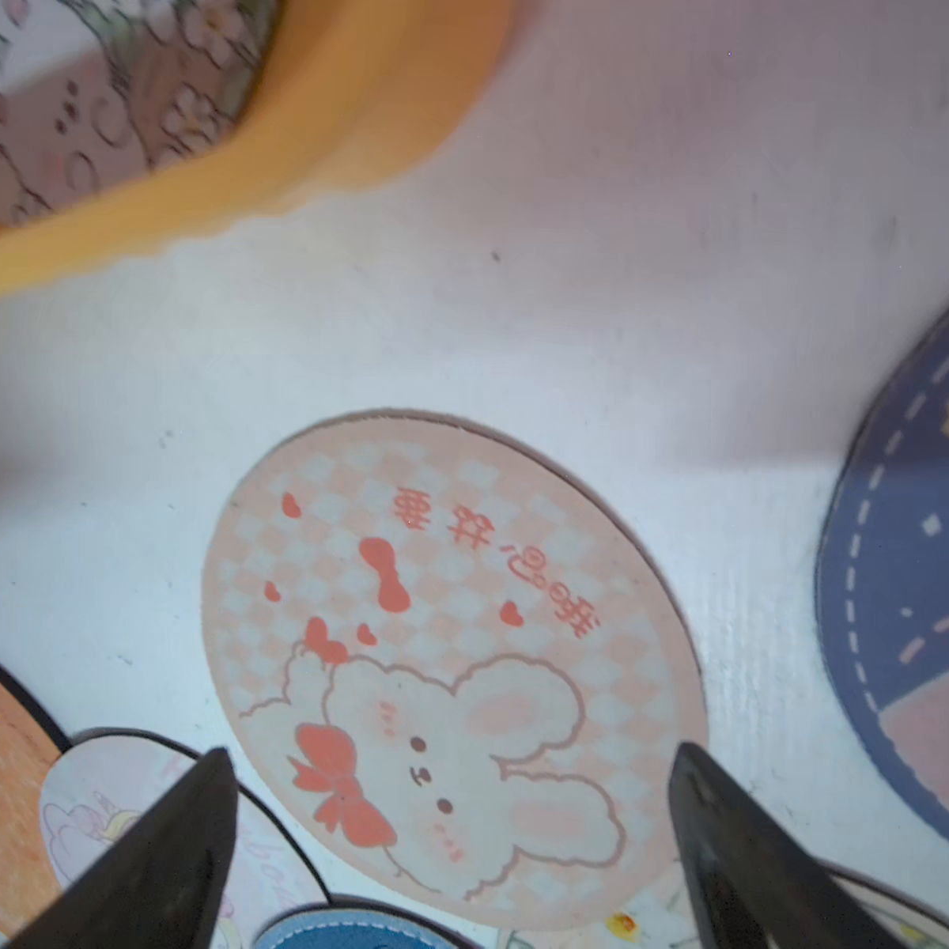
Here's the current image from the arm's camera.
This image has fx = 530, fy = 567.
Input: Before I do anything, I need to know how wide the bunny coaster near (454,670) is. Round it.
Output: It's about 18cm across.
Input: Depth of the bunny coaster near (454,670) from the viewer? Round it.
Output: 18cm, roughly.
